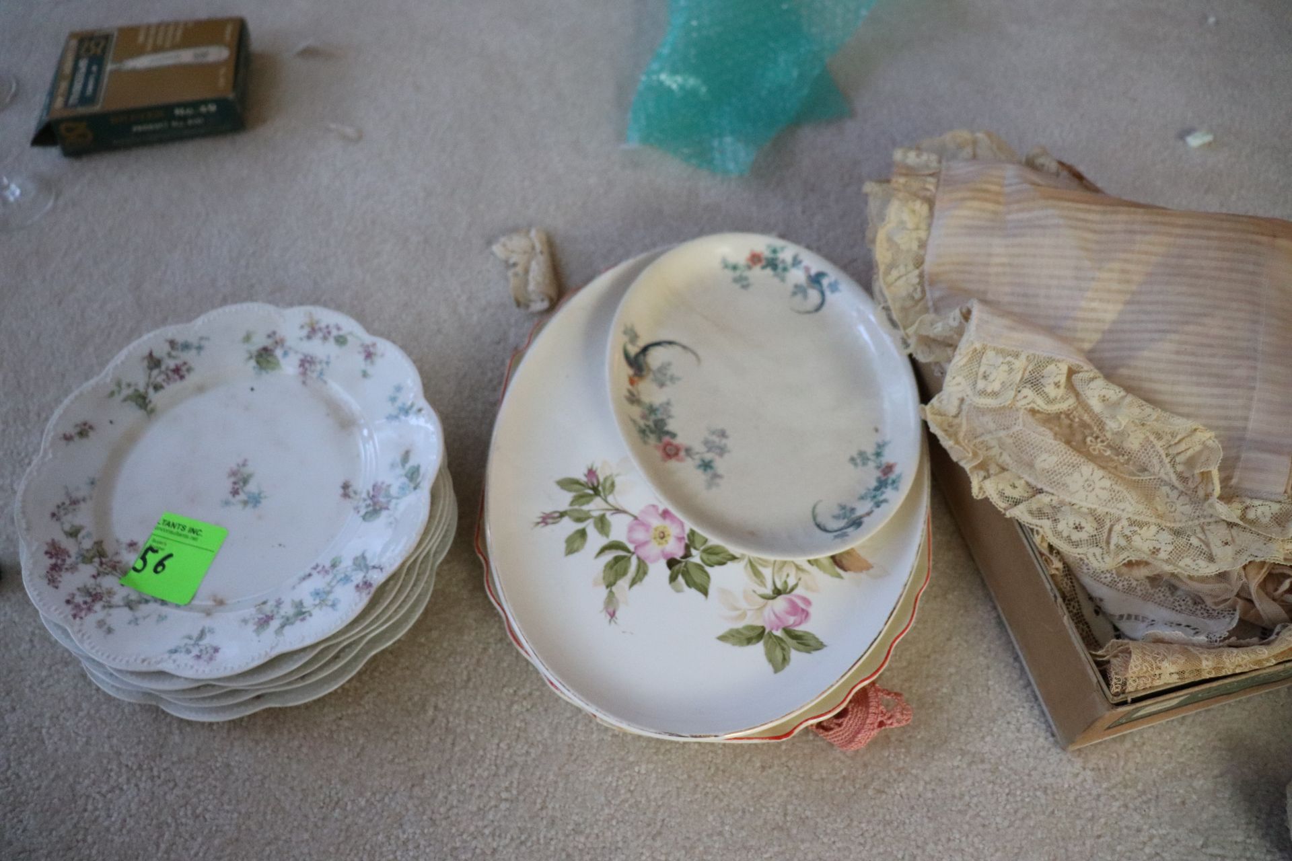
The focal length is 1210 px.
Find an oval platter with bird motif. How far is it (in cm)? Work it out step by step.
Pixel: (762, 397)
Endpoints: (657, 259), (873, 531)
Apparent size = sqrt((873 - 657)^2 + (531 - 259)^2) = 347 px
Actual size: about 19.4 cm
Depth = focal length * actual size / apparent size = 1210 * 19.4 / 347 = 67.6 cm
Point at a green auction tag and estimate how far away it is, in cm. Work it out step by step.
Pixel: (176, 557)
Endpoints: (141, 591), (212, 523)
Apparent size = sqrt((212 - 141)^2 + (591 - 523)^2) = 98 px
Actual size: about 5.0 cm
Depth = focal length * actual size / apparent size = 1210 * 5.0 / 98 = 61.7 cm
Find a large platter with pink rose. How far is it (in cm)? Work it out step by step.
Pixel: (665, 572)
Endpoints: (495, 432), (844, 700)
Apparent size = sqrt((844 - 495)^2 + (700 - 432)^2) = 440 px
Actual size: about 22.6 cm
Depth = focal length * actual size / apparent size = 1210 * 22.6 / 440 = 62.1 cm
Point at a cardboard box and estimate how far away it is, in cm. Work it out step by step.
Pixel: (147, 85)
Endpoints: (42, 111), (248, 60)
Apparent size = sqrt((248 - 42)^2 + (111 - 60)^2) = 212 px
Actual size: about 14.5 cm
Depth = focal length * actual size / apparent size = 1210 * 14.5 / 212 = 82.8 cm
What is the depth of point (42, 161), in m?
0.82
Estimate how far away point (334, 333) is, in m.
0.66
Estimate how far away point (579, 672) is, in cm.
59.5
